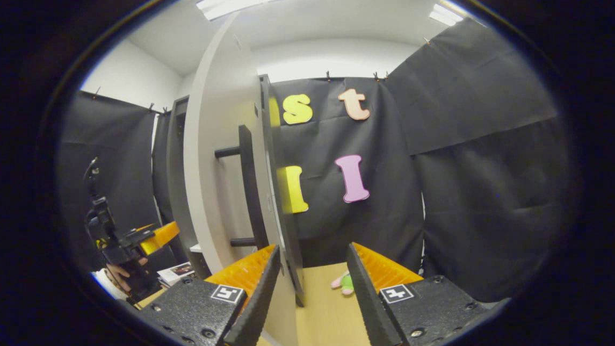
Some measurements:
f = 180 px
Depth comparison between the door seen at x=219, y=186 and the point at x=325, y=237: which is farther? The point at x=325, y=237
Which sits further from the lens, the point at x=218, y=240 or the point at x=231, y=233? The point at x=231, y=233
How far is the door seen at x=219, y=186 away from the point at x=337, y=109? 43.1 in
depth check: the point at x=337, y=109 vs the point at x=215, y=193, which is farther The point at x=337, y=109
